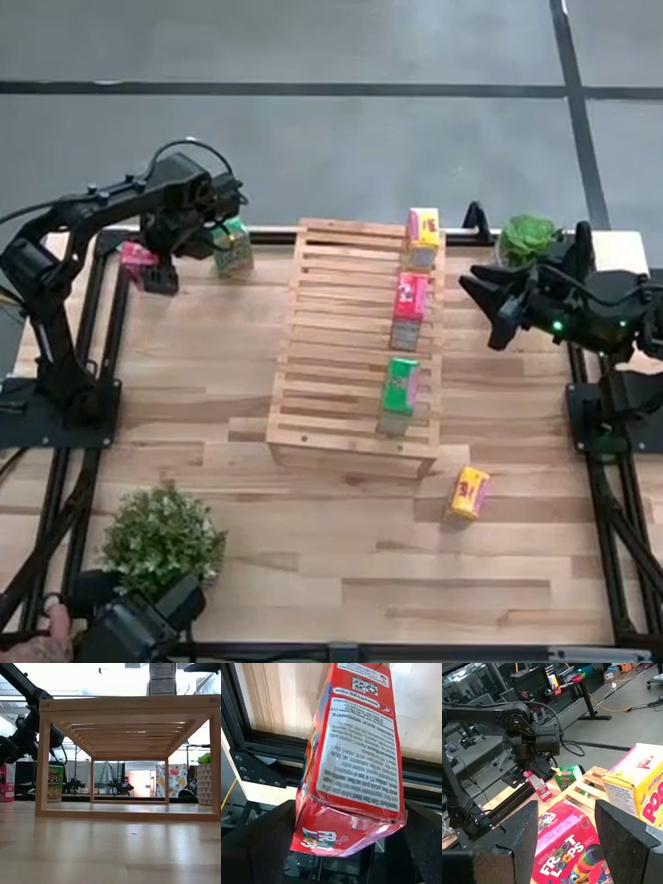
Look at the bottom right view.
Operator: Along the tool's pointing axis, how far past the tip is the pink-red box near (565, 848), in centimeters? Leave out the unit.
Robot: 5.1
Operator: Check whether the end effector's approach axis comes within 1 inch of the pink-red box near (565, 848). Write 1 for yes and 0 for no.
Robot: 0
